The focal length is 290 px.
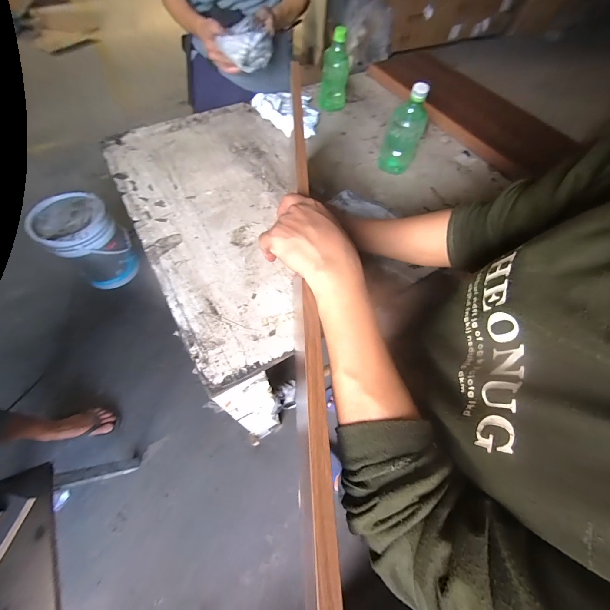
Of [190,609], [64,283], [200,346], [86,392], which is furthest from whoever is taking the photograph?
[64,283]

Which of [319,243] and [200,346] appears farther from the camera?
[200,346]

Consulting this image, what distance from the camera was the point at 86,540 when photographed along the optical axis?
3.290 ft

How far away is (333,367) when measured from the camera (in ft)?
0.785

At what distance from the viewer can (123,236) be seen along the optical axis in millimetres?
1448

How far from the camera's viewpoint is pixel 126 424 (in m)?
1.192

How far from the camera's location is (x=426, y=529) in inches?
6.78

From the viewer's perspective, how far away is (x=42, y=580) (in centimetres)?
53.3

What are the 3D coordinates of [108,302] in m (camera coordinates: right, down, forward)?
(-0.986, -0.012, 1.435)

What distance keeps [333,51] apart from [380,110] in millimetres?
227

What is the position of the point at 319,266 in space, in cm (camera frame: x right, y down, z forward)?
(1.2, -3.3, 25.0)

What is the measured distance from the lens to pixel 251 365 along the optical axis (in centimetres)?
48.8

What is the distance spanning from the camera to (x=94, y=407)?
1207mm

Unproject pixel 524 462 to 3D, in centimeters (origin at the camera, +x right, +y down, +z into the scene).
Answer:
(12.2, 8.8, 15.9)

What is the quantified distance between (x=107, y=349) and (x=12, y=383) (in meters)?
0.353

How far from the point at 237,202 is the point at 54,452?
1226 mm

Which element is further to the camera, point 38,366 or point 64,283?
point 64,283

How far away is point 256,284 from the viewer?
0.568 meters

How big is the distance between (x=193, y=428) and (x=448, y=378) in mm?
1195

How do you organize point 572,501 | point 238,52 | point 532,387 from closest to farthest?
point 572,501
point 532,387
point 238,52

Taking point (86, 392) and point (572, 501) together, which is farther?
point (86, 392)

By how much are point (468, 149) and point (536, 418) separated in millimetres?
910

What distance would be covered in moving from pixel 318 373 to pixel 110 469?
116.1 cm
